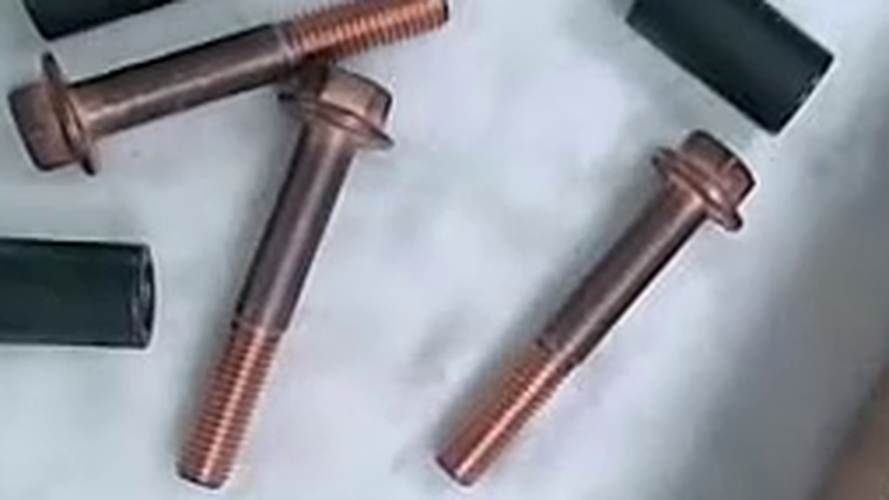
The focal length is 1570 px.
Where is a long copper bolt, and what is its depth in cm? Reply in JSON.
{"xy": [701, 183], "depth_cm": 27.4}
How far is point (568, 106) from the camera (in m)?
0.285
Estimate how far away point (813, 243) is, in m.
0.293
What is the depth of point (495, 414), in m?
0.277
